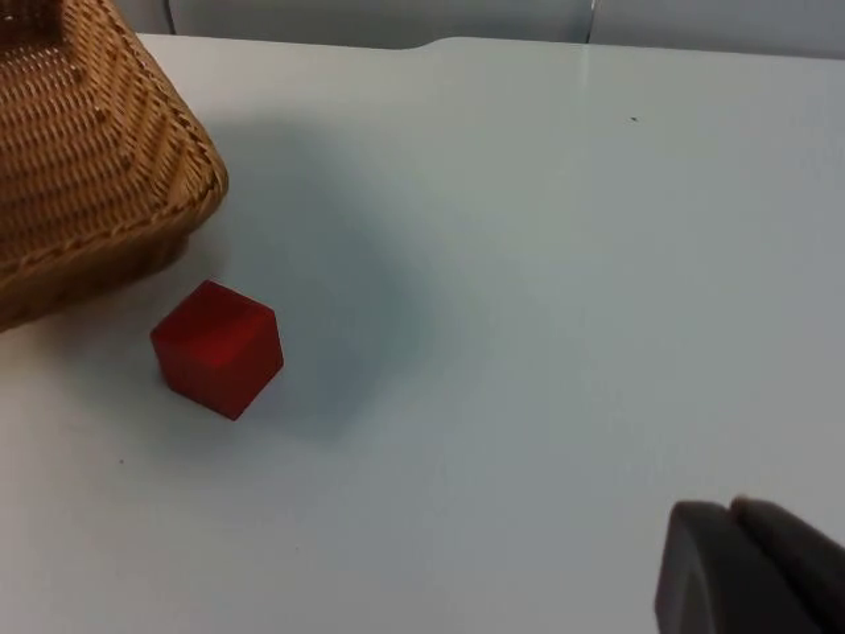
Which way should the wrist camera pan, left or right, to bring the red cube at (218, 346) to the middle of the image?
(1) left (2) right
(1) left
On which side should I place a label so it stays clear of the red cube at (218, 346), right or left?
(1) left (2) right
(2) right
